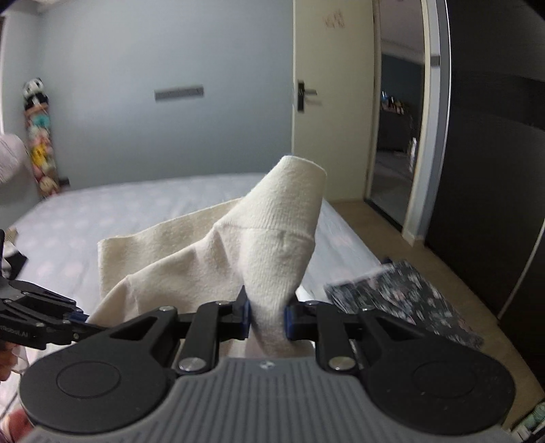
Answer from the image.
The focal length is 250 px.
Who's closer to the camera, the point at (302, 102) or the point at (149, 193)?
That would be the point at (149, 193).

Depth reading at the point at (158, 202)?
Close to 109cm.

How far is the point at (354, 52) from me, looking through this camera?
Estimated at 171cm.

